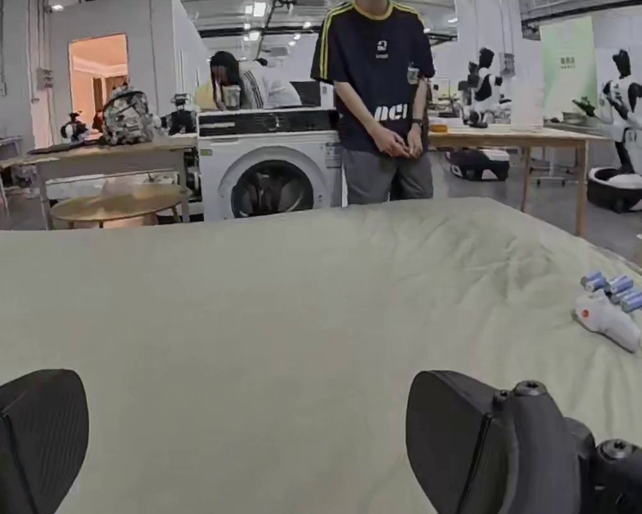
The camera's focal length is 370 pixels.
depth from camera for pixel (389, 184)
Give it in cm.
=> 137 cm
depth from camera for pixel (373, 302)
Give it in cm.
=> 57 cm
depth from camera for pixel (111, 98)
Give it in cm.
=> 139 cm
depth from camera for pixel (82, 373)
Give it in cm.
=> 37 cm
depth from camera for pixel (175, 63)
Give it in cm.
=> 528 cm
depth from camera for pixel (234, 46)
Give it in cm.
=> 705 cm
